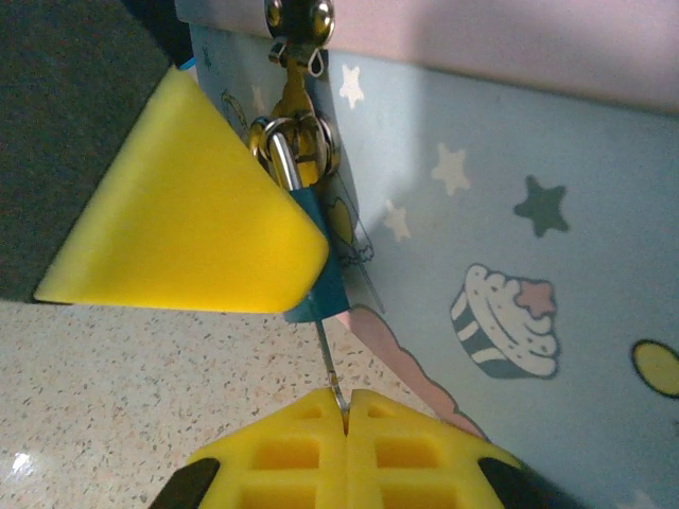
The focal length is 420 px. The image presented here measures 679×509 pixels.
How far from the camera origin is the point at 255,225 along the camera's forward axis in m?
0.065

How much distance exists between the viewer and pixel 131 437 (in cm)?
19.9

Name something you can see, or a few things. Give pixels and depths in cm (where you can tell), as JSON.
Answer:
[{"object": "padlock", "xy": [324, 284], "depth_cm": 8.2}, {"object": "key", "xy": [327, 361]}]

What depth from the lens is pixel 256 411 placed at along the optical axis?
0.180m

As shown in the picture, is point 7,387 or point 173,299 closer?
point 173,299

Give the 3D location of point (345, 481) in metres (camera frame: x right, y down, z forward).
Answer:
(0.001, 0.032, 0.058)

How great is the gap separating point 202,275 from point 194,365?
0.550 ft

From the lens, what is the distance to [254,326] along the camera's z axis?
8.36 inches

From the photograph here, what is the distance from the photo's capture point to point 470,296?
0.061m

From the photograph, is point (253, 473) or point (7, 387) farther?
point (7, 387)

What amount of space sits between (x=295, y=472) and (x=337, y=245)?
44mm

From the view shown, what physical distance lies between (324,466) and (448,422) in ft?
0.090

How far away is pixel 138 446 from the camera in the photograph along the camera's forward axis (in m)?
0.193

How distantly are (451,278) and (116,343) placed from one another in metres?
0.245

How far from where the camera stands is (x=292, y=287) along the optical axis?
0.073 metres

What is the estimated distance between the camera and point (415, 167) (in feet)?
0.202

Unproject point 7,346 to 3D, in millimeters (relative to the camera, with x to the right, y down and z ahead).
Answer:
(-240, 63, 296)

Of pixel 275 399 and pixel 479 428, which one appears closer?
pixel 479 428
